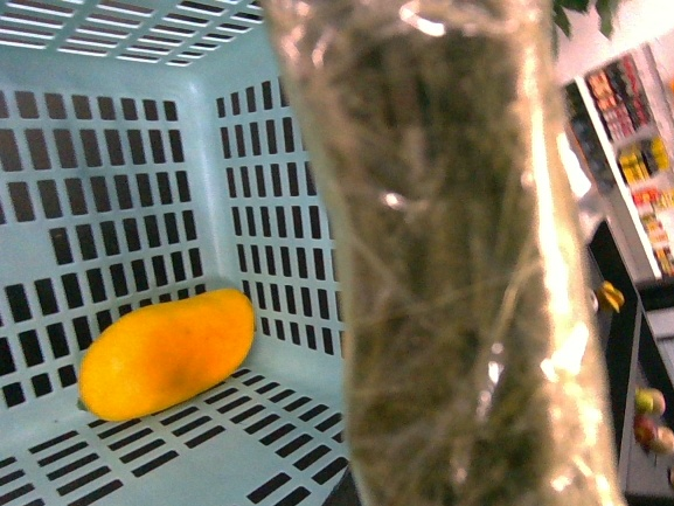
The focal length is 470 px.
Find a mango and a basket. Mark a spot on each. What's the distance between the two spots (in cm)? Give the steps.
Mango: pixel (165, 352), depth ≈ 28.0 cm
Basket: pixel (118, 175), depth ≈ 29.7 cm
Gap across the image ≈ 11.7 cm
Depth gap = 29.7 − 28.0 = 1.7 cm
Total distance = √(gap across the image² + depth gap²) = √(11.7² + 1.7²) = 11.8 cm
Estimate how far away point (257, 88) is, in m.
0.299
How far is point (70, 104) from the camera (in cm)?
27.2
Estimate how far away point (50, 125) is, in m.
0.266
